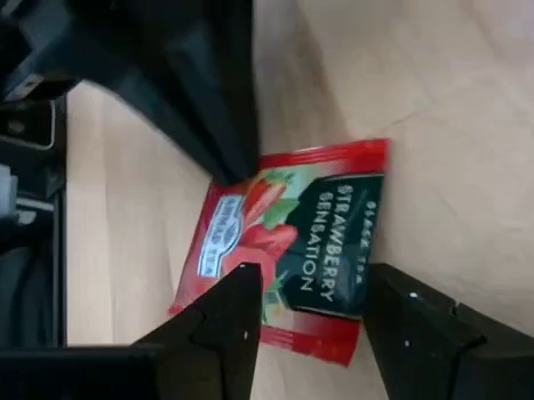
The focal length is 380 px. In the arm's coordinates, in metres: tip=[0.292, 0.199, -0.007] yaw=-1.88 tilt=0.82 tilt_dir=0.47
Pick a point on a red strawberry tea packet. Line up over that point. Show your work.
Red strawberry tea packet: at (288, 222)
Spot straight below the gripper: (311, 271)
Error right in the image ≈ -0.007 m
Error up in the image ≈ 0.015 m
Image right, in the arm's axes = (cos(yaw), sin(yaw)) = (cos(-1.88), sin(-1.88)) = (-0.304, -0.953)
Image up, in the arm's axes = (-sin(yaw), cos(yaw)) = (0.953, -0.304)
Move = error right * image right + error up * image up = -0.007 * (-0.304, -0.953) + 0.015 * (0.953, -0.304) = (0.016, 0.002) m
Goal = tip + move = (0.292, 0.199) + (0.016, 0.002) = (0.308, 0.201) m
Distance to move = sqrt(0.016^2 + 0.002^2) = 0.016 m
Lined up before moving (within 0.02 m)? 0.016 < 0.02, so yes
